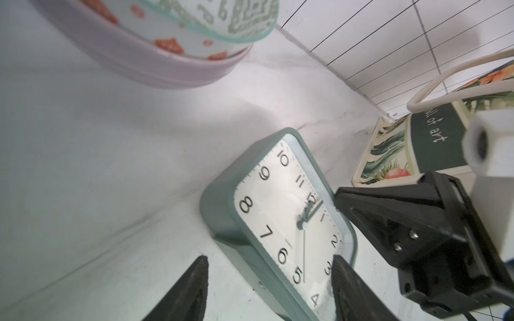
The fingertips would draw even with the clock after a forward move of 4.2 centimeters.
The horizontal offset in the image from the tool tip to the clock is 1.1 centimeters right.
